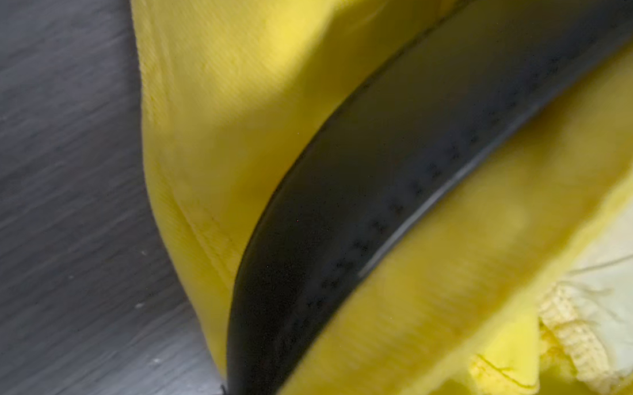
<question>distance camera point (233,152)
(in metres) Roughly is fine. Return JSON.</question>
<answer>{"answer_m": 0.12}</answer>
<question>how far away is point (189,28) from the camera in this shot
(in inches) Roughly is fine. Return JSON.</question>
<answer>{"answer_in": 4}</answer>
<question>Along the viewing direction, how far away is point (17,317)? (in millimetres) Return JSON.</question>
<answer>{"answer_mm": 107}</answer>
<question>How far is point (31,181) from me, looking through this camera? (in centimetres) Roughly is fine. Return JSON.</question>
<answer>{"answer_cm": 11}</answer>
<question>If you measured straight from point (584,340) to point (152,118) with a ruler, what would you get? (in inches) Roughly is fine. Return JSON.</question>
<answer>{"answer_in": 7}</answer>
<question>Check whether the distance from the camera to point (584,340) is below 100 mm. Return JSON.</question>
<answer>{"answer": false}</answer>
